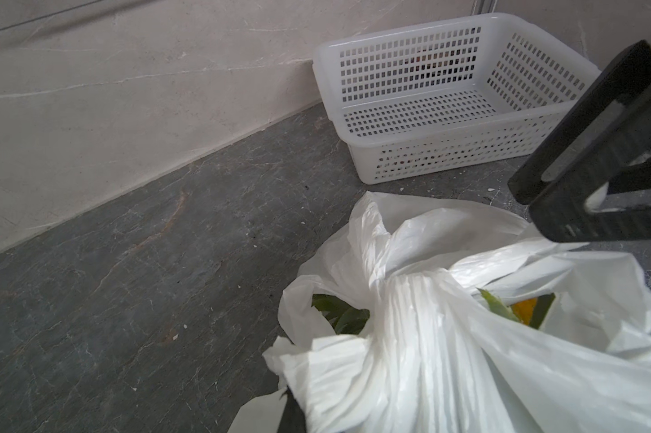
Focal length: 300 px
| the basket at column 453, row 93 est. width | 34.7 centimetres |
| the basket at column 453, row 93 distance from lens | 56.1 centimetres |
